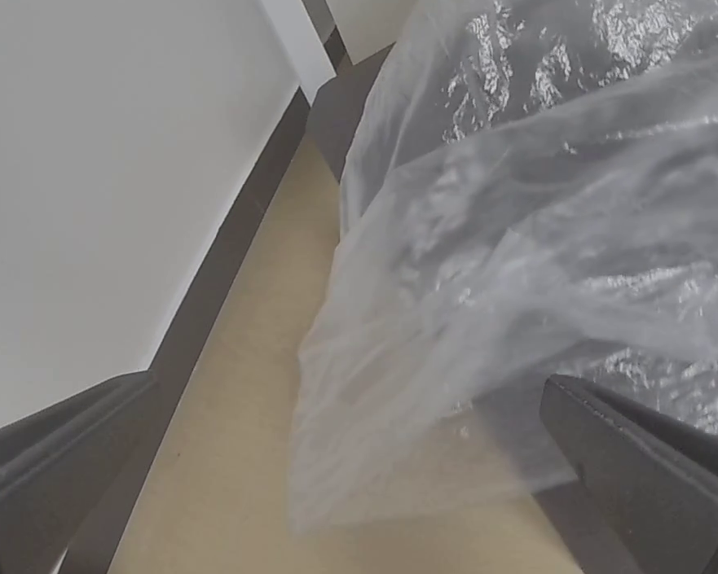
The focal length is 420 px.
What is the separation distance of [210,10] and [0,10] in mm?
422

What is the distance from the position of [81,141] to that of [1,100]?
13.0cm

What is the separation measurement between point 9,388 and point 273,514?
38.0 centimetres

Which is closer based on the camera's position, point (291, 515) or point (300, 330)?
point (291, 515)

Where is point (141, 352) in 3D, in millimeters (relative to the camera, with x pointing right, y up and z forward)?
(-346, -117, 648)

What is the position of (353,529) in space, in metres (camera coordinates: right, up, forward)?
(-0.006, -0.313, 0.526)

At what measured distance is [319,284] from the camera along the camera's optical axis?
0.75 m

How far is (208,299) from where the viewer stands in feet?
2.52

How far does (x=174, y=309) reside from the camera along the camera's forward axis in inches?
27.88

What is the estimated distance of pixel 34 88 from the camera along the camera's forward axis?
16.62 inches

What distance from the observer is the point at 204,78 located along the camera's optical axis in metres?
0.70

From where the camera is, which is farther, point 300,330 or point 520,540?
point 300,330

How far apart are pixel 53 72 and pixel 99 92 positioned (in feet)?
0.26

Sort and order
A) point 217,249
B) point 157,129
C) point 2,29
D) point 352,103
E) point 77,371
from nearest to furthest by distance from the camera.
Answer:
point 352,103 → point 2,29 → point 77,371 → point 157,129 → point 217,249

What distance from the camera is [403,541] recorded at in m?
0.50

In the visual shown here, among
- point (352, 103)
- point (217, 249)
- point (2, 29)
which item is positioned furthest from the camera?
point (217, 249)

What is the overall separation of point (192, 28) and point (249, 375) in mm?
632

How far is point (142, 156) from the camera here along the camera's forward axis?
1.982 ft

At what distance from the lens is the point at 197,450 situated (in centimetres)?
65.6

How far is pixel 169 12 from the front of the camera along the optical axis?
0.59 meters

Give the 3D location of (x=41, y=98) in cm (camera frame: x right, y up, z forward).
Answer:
(-42.6, 22.7, 43.4)

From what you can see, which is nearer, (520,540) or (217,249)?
(520,540)

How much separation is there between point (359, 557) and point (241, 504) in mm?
187
